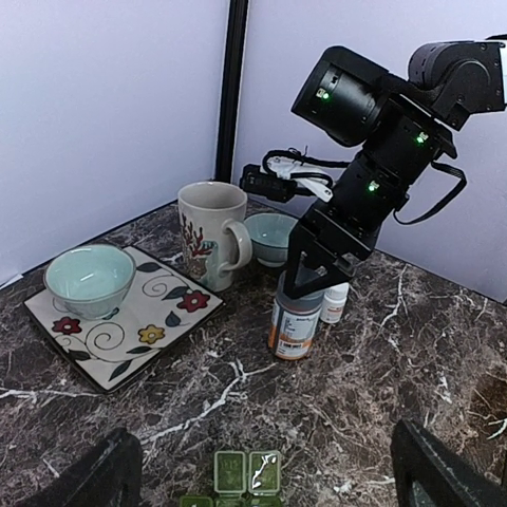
With respect to the mug located at [206, 217], does the floral-patterned tray located at [166, 305] appear down or up in the frame? Down.
For the mug located at [206, 217] to reach the location of the pale green bowl located at [91, 277], what distances along the camera's left/right, up/down and forward/back are needed? A rough figure will do. Left 160 mm, down 76 mm and forward 8 mm.
Could you check if the white bottle located at [335, 298] is to the left or right of the mug located at [206, 217] in this image? Right.
In this wrist photo, which way must the floral-patterned tray located at [166, 305] be shifted sideways to sit at the horizontal centre? Right.
